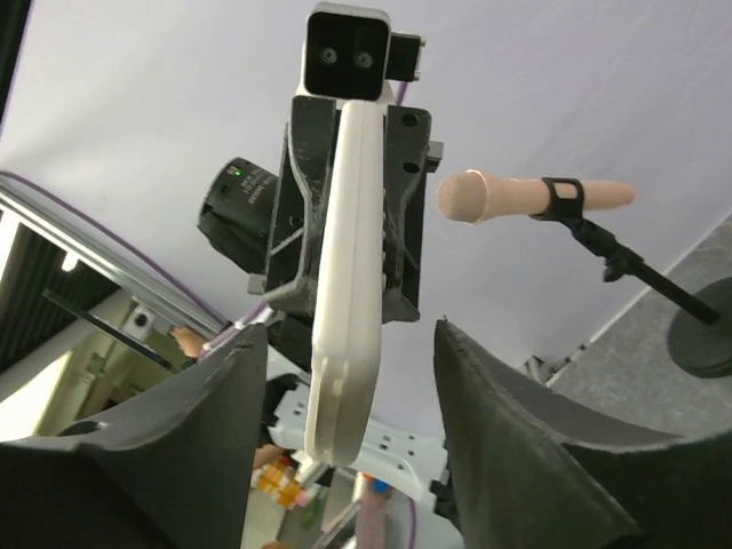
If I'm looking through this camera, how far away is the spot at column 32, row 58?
about 28.5 inches

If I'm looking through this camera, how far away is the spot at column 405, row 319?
about 8.7 inches

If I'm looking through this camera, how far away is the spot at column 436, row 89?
about 26.2 inches

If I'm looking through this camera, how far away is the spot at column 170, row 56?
about 27.4 inches

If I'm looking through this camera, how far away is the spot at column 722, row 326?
about 19.3 inches

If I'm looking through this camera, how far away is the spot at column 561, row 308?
about 30.1 inches

